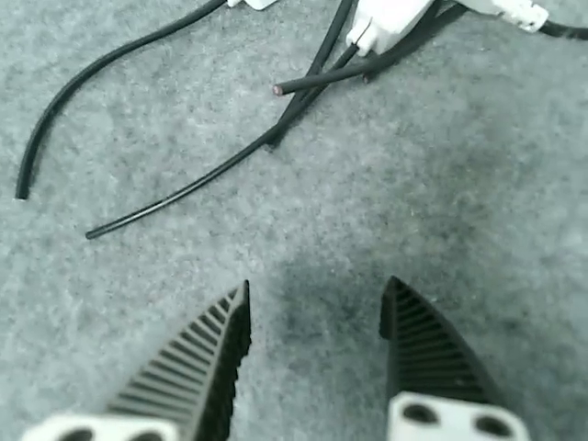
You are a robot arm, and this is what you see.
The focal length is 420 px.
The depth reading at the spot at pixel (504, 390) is 11.5 cm.
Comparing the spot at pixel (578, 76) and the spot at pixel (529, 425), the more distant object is the spot at pixel (578, 76).
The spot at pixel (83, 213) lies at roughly 14.3 cm from the camera.
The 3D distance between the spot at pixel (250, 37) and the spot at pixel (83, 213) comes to 8.6 cm.
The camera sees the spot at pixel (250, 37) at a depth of 15.1 cm.
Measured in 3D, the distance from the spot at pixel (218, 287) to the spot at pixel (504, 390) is 8.7 cm.
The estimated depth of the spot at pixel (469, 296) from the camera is 12.2 cm.
